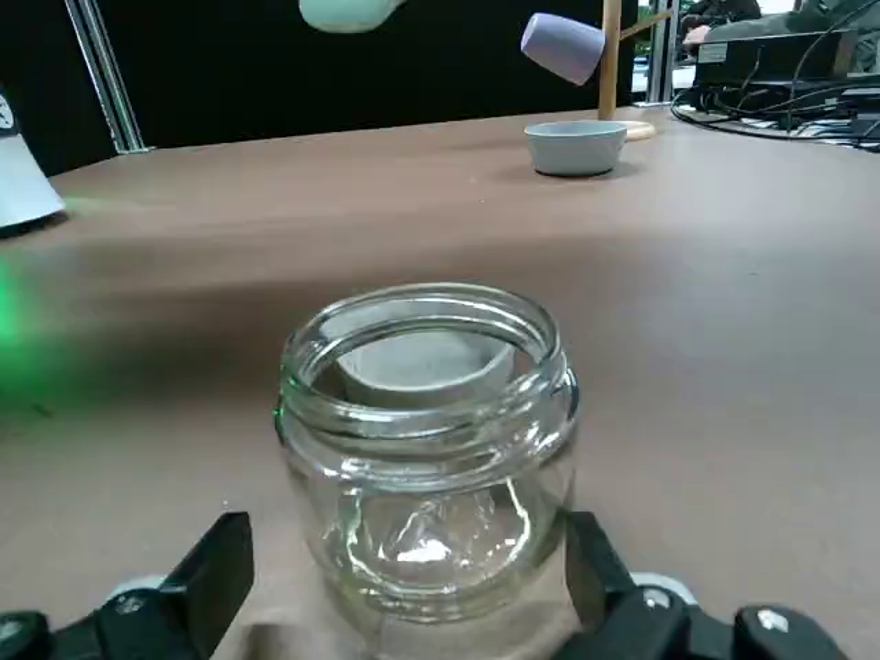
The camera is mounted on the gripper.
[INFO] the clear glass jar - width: 9 centimetres.
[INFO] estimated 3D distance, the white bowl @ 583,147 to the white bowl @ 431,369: 46 centimetres.
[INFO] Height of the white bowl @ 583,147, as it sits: 5 centimetres.
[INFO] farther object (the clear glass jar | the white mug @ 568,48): The white mug.
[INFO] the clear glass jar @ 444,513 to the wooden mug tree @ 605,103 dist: 81 centimetres.
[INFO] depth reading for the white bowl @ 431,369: 20 centimetres.
